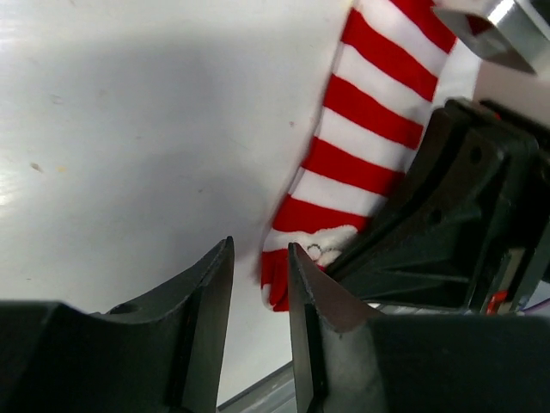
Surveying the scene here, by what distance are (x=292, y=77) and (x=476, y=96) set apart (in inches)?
3.82

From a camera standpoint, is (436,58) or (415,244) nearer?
(415,244)

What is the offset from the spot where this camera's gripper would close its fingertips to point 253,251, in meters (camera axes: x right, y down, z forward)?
(-0.005, 0.005, 0.032)

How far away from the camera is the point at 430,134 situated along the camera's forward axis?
0.571 ft

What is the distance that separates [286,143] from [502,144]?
0.093 meters

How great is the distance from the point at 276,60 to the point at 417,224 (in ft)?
0.342

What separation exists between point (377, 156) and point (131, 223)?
0.135 meters

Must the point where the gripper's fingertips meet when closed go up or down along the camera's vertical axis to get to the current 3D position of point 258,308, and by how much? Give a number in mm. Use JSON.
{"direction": "down", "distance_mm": 41}

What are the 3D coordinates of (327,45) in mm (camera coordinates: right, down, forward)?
(27, -81, 165)

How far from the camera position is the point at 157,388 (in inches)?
2.37

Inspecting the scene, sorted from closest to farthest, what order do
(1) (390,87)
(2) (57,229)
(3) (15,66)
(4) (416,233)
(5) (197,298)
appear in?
(5) (197,298), (3) (15,66), (2) (57,229), (4) (416,233), (1) (390,87)

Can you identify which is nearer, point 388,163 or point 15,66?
point 15,66

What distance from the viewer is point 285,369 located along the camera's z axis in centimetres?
23.0

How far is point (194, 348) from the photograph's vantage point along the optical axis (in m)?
0.074

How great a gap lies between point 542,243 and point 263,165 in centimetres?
13.2

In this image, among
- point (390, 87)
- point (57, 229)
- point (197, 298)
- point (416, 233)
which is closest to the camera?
point (197, 298)

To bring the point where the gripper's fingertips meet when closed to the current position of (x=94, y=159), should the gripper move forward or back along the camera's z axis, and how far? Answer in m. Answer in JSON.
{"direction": "back", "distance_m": 0.024}

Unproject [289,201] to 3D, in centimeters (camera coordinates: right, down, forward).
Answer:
(0.8, -0.4, 17.8)

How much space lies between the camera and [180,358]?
66 mm

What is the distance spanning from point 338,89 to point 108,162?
115 mm

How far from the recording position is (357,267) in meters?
0.184

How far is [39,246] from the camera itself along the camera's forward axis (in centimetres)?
12.5

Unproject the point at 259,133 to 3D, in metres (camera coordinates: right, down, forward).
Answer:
(-0.007, -0.036, 0.161)

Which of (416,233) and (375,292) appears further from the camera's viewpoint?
(375,292)

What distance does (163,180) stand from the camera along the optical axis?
5.62 inches

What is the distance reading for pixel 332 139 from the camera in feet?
0.590

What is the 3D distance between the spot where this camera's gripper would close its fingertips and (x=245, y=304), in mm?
56
